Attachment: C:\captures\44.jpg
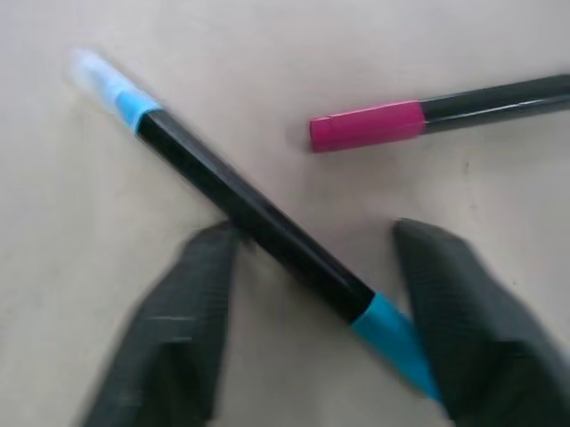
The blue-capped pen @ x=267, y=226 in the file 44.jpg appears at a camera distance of 9.4 cm.
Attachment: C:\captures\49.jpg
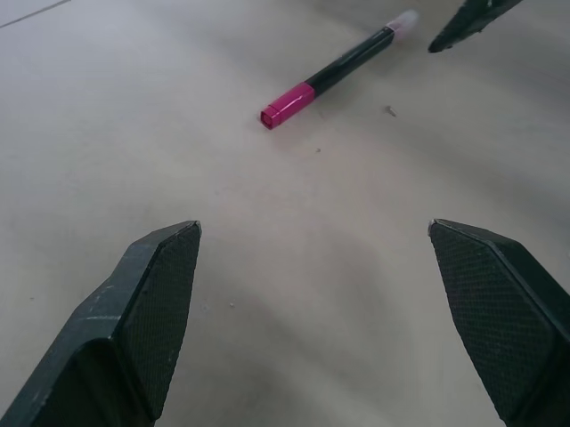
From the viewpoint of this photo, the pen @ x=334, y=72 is 19.0 cm away.
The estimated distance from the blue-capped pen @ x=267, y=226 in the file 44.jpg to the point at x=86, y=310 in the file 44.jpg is 5.4 cm.
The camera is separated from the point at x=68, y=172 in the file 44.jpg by 10.3 cm.
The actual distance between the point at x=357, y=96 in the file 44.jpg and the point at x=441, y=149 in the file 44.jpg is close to 2.9 cm.
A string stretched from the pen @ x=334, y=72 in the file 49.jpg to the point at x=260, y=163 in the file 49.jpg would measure 7.4 cm.
